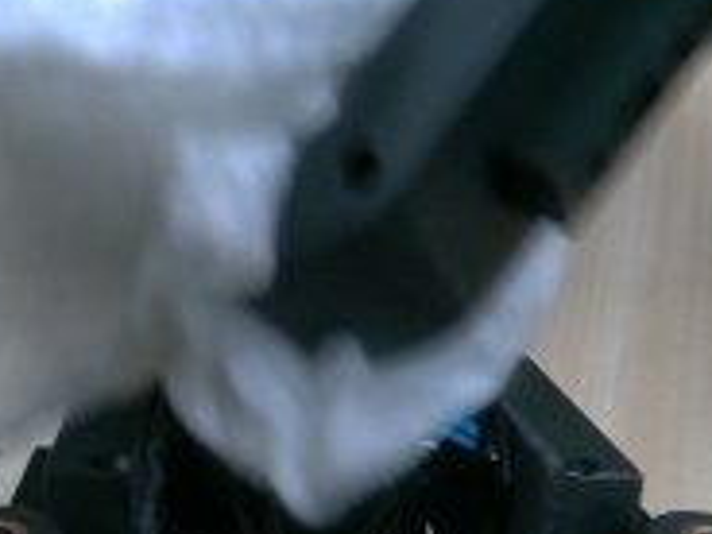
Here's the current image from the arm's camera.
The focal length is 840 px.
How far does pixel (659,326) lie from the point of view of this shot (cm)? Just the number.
19
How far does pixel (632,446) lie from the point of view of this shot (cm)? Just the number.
16
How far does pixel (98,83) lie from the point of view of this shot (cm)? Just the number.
5
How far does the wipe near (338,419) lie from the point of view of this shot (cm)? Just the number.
6
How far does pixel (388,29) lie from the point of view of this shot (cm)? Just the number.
6
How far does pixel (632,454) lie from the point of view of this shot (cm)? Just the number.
16
